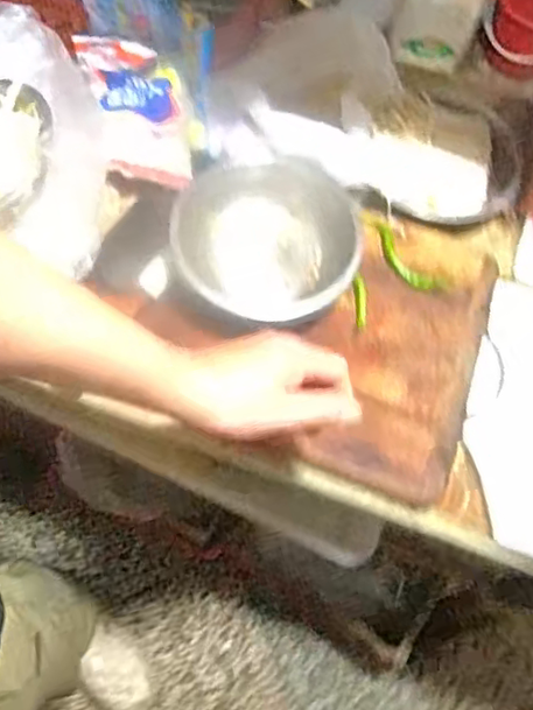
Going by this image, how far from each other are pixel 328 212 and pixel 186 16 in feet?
0.836

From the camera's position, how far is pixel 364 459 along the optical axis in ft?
2.235

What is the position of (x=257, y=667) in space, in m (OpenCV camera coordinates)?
(-0.024, 0.538, 1.284)

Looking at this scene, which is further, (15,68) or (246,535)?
(246,535)

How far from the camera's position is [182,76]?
0.776 m

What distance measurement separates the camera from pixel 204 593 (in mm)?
1306

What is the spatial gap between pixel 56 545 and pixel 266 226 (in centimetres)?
84.9

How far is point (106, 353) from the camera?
1.498 ft

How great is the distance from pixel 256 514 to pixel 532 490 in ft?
1.125

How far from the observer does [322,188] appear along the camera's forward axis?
745 mm

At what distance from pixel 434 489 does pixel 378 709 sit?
0.758m

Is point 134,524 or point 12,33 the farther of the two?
point 134,524

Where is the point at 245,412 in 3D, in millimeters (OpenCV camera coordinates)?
(-17, 38, 499)

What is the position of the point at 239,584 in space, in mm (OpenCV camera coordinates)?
(-56, 405, 1306)

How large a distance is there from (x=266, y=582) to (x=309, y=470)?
0.687 meters

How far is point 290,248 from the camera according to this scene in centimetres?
74.1

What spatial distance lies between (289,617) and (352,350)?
733 millimetres

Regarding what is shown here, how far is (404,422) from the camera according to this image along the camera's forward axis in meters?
0.695

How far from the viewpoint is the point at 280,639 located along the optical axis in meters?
1.306

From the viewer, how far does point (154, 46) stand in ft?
2.460
